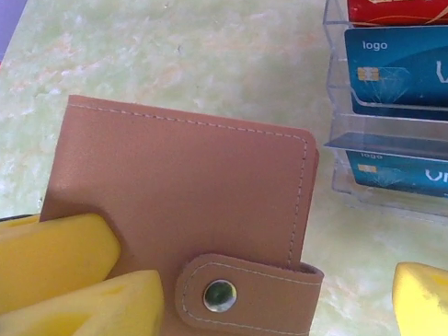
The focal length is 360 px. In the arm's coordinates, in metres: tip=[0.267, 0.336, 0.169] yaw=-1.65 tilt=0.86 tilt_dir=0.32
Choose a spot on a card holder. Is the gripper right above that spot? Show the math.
Card holder: at (176, 189)
Going straight down, the gripper lands at: (301, 281)
Offset right in the picture ≈ -0.028 m
Offset up in the picture ≈ 0.027 m
Picture right, in the arm's axes = (cos(yaw), sin(yaw)) = (cos(-1.65), sin(-1.65)) = (-0.079, -0.997)
Picture up, in the arm's axes = (-sin(yaw), cos(yaw)) = (0.997, -0.079)
Move = offset right × picture right + offset up × picture up = -0.028 × (-0.079, -0.997) + 0.027 × (0.997, -0.079) = (0.029, 0.026) m
Target = tip + move = (0.267, 0.336) + (0.029, 0.026) = (0.296, 0.362) m
Distance to move = √(0.029² + 0.026²) = 0.039 m
Lined up (within 0.02 m)? 0.039 ≥ 0.02, so no
